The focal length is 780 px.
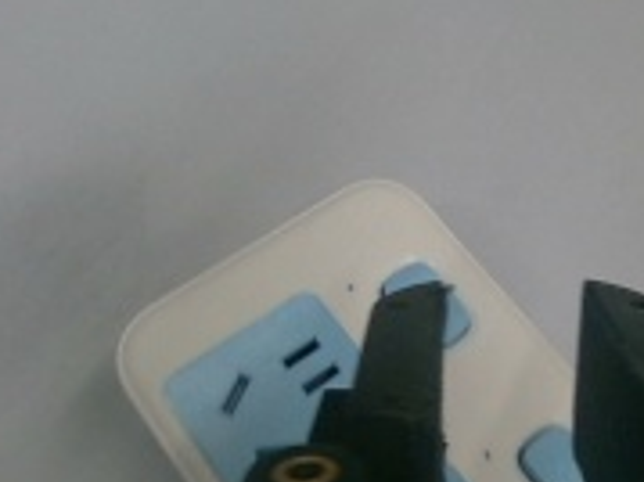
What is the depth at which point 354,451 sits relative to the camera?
7.8 cm

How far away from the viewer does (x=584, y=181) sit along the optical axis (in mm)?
202

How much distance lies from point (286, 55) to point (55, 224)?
7.6 centimetres

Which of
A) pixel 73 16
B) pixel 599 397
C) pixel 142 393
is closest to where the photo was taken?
pixel 599 397

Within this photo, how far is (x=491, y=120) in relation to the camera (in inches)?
8.37

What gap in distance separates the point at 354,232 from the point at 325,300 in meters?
0.017

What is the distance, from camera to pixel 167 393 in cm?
15.0

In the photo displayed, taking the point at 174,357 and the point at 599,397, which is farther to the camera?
the point at 174,357

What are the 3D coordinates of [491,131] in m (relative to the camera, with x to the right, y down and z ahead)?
(0.046, -0.030, 0.211)

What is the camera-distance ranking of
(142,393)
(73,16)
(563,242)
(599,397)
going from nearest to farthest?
(599,397)
(142,393)
(563,242)
(73,16)

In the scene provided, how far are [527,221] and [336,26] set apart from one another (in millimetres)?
80

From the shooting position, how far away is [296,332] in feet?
0.506

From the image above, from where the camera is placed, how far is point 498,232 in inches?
7.73

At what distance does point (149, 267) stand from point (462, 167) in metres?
0.083

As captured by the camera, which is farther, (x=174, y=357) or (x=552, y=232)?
(x=552, y=232)

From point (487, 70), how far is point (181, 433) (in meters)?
0.133

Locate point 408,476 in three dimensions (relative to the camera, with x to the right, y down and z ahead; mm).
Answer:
(9, 24, 78)

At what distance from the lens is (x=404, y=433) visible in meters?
0.078

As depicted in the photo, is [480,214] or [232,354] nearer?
[232,354]

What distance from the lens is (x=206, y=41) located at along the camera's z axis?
0.227m

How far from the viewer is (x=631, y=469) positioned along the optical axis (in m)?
0.078

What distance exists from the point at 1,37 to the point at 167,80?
4.6 cm

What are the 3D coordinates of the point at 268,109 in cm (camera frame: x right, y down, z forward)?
(-1.3, -3.5, 21.6)
